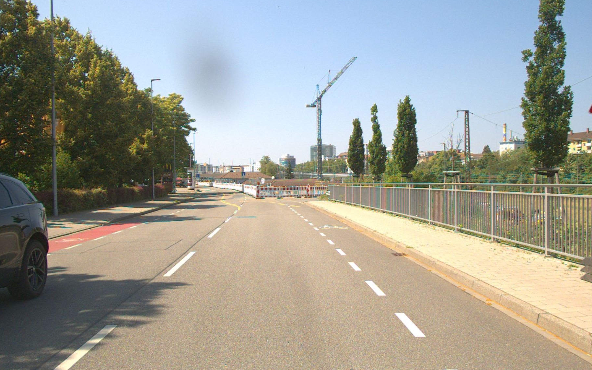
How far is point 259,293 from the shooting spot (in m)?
7.32

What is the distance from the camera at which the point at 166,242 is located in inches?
540

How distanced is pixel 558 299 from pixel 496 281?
1.24m

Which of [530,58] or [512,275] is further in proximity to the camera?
[530,58]

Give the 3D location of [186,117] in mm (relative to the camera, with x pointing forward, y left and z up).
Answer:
(76723, 15856, 9330)

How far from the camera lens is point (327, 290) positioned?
24.9 ft

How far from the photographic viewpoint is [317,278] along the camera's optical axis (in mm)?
8601

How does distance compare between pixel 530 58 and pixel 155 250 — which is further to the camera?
pixel 530 58

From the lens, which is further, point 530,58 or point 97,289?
point 530,58

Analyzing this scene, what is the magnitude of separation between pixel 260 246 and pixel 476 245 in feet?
16.4

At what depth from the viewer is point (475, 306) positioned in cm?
663

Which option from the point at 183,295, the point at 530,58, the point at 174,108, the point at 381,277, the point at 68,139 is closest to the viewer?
the point at 183,295

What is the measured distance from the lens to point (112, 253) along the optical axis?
472 inches

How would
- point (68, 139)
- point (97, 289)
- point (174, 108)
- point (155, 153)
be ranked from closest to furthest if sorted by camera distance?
1. point (97, 289)
2. point (68, 139)
3. point (155, 153)
4. point (174, 108)

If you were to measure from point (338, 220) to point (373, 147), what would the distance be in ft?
43.6

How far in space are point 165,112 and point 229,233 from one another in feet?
166

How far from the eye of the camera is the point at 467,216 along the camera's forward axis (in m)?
14.1

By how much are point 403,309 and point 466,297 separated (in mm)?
1299

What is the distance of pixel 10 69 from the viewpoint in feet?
77.3

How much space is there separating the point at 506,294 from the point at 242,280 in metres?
3.92

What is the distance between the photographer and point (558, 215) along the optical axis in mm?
9557

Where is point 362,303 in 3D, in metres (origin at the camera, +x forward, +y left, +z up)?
(6.80, -0.87, -1.46)

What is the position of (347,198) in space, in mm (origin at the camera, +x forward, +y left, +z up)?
(33859, -3332, -809)
